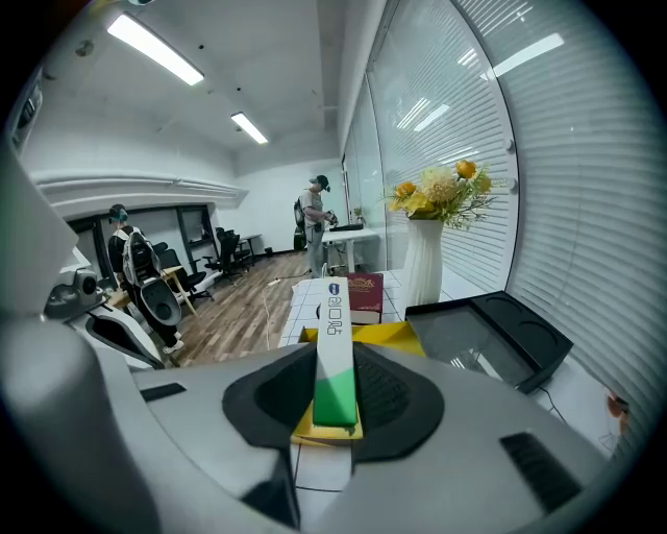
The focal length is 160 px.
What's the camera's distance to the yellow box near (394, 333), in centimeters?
29.5
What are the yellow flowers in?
a white vase
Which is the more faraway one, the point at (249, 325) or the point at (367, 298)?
point at (249, 325)
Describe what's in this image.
A gripper holds a slim white-and-green box above a white tiled table with a yellow box, a vase of flowers and a black tray, while two people work in the room behind.
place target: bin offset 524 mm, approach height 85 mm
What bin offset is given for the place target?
524 mm
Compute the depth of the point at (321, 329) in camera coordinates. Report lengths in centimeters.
10.7
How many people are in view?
Two
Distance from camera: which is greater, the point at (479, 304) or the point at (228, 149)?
point at (228, 149)
